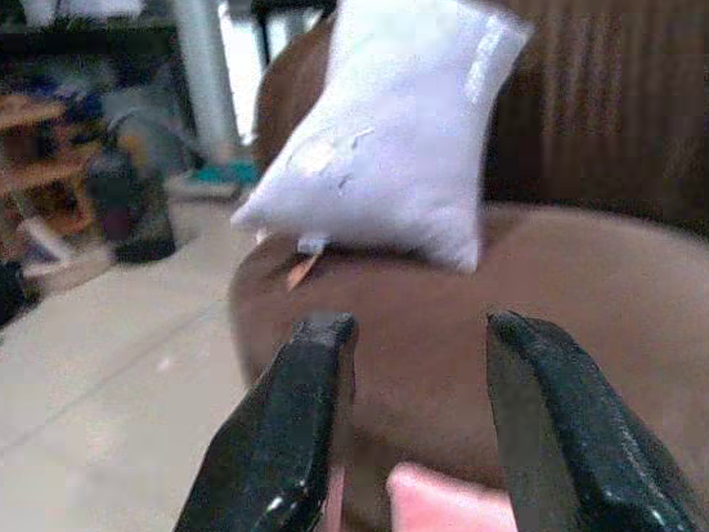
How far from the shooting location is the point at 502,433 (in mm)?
92

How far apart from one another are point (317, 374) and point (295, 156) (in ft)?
1.79

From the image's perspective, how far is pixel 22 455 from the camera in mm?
956

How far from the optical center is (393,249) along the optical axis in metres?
0.59

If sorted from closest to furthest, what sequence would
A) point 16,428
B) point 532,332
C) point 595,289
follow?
point 532,332 < point 595,289 < point 16,428

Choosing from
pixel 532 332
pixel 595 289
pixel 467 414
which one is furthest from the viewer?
pixel 595 289

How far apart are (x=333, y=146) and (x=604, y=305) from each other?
1.082ft

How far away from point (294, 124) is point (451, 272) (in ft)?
1.09

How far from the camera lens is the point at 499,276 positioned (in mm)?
559

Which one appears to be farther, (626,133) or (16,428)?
(16,428)

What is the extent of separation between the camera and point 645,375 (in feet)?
1.36

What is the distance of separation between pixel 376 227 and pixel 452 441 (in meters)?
0.24

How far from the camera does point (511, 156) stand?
81.5 cm

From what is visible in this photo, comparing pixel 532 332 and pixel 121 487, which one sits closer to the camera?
pixel 532 332

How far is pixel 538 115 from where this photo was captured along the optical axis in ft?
2.58

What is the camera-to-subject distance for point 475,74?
0.66 m

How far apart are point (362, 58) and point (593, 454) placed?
65.6cm

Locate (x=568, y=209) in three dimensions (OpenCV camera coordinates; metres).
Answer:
(0.333, -0.088, 0.801)

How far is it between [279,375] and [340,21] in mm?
752

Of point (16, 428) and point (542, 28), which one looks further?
point (16, 428)

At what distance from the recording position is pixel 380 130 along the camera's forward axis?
58.9 cm

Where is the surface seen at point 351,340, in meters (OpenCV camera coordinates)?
(0.000, 0.013, 0.090)

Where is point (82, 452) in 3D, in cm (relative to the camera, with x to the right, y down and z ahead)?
(-48.3, 33.4, 94.4)
